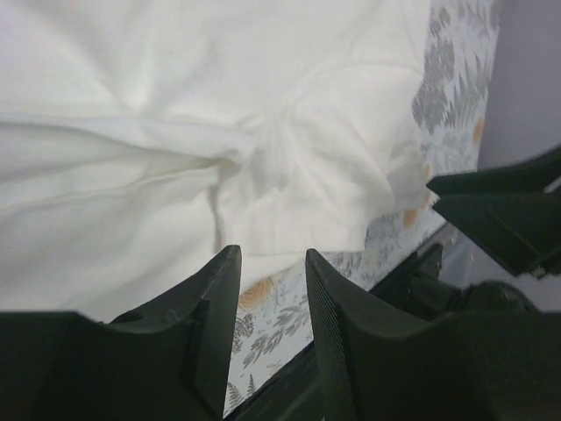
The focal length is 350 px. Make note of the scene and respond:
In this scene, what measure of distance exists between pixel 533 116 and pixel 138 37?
595mm

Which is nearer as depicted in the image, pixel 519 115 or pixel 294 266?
pixel 294 266

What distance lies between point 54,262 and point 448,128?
0.461 metres

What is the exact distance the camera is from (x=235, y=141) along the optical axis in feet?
0.720

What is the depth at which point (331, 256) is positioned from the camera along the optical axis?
0.332 metres

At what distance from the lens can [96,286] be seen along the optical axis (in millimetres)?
181

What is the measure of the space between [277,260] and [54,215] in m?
0.155

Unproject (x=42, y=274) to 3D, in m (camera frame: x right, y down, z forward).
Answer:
(-0.110, 0.029, 0.161)

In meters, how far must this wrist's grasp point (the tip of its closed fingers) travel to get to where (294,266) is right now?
0.151

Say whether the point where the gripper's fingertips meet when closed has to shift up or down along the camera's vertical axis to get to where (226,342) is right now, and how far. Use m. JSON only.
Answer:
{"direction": "down", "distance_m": 0.026}

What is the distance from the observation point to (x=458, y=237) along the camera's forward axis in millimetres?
596

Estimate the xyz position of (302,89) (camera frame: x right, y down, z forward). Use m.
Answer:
(0.021, -0.090, 0.249)

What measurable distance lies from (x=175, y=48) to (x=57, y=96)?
63mm

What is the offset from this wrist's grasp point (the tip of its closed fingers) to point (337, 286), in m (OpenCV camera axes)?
(0.020, 0.003, -0.052)

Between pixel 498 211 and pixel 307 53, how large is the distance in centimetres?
18.2

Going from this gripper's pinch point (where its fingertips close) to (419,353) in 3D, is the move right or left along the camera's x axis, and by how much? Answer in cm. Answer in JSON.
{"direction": "right", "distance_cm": 1.9}

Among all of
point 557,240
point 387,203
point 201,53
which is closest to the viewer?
point 201,53

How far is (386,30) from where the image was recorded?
298 millimetres

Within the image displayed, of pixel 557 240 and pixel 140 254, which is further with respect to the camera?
pixel 557 240

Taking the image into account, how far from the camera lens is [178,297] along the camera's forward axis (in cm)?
8.8

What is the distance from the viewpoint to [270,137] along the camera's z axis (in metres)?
0.239

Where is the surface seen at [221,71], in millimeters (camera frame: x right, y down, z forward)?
(-31, -83, 200)

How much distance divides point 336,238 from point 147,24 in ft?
0.764

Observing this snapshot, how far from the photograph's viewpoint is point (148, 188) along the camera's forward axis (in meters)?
0.187

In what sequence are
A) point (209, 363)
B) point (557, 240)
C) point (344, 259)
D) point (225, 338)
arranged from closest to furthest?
point (209, 363) → point (225, 338) → point (557, 240) → point (344, 259)

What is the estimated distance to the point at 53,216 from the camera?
6.23 inches

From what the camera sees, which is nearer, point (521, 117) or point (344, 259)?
point (344, 259)
